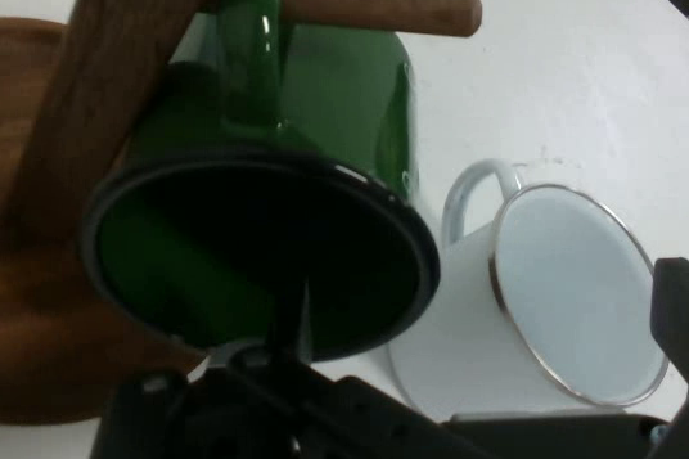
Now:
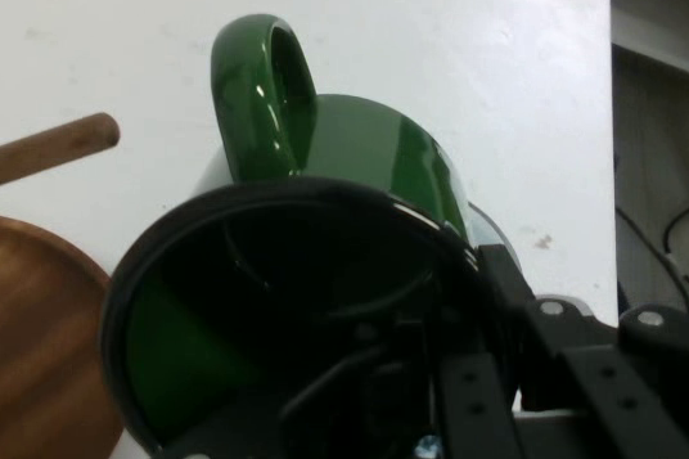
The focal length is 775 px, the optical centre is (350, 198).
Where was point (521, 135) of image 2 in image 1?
[639, 198]
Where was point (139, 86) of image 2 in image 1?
hidden
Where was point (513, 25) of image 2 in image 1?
[655, 89]
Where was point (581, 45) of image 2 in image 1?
out of view
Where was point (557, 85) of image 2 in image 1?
[680, 164]
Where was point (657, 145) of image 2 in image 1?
hidden
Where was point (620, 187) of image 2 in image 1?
hidden
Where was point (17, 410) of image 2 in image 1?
hidden
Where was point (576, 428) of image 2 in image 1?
on the gripper
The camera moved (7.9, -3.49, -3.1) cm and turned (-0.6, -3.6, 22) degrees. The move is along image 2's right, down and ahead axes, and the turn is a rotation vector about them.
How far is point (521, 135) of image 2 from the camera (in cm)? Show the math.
Match in image 1: (639, 198)
Lens distortion: small
Corrected for the turn = (639, 198) rotated by (0.6, 3.6, -22) degrees = (672, 69)
Disparity in x = 672 - 521 = 151 px
Pixels from centre = 672 - 350 = 322 px
Depth = (focal length · move right - pixels from centre · move ahead) / disparity = (775 · 7.9 - 322 · (-3.1)) / 151 = (6122.5 - (-998.2)) / 151 = 7120.7 / 151 = 47.2 cm
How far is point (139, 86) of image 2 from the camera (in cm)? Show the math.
Match in image 1: hidden, so can't triangulate
Depth ≈ 41.6 cm
